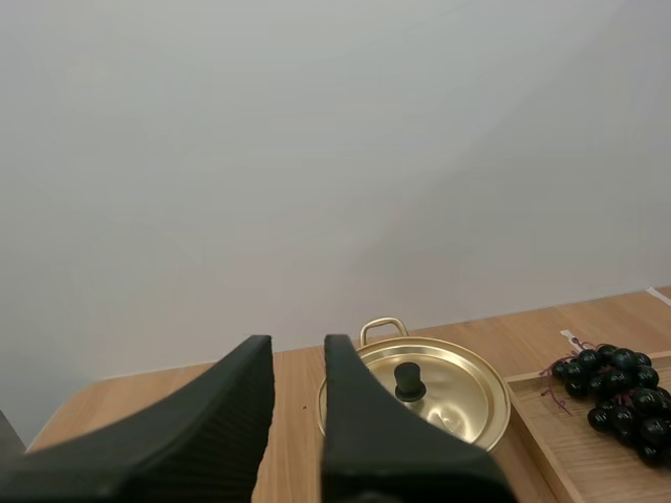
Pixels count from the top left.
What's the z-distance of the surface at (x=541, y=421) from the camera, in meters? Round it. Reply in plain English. The range from the camera to the surface at (x=541, y=421) is 0.39m.
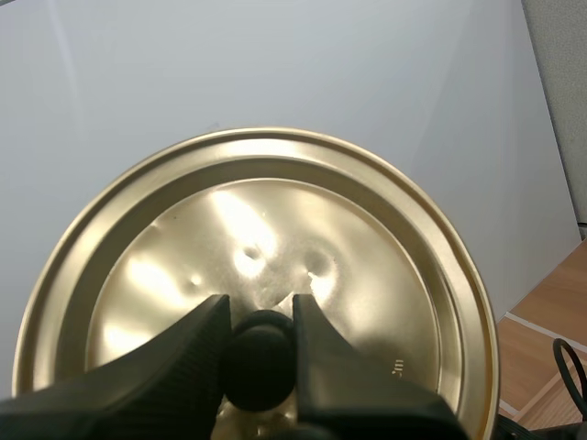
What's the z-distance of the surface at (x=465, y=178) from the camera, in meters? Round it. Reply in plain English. The range from the camera to the surface at (x=465, y=178) is 0.60m.
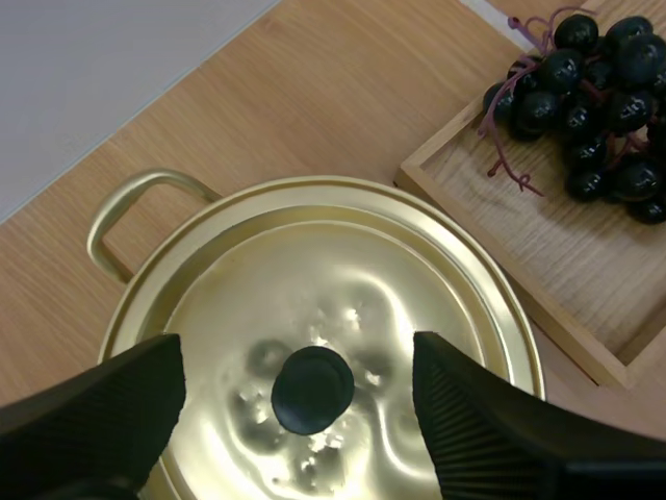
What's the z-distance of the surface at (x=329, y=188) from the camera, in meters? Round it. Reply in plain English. The range from the camera to the surface at (x=329, y=188) is 0.17m.
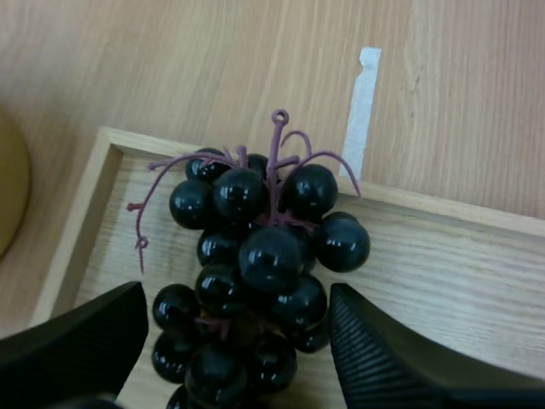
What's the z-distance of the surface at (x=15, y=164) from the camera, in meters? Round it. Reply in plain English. The range from the camera to the surface at (x=15, y=164) is 0.17m.
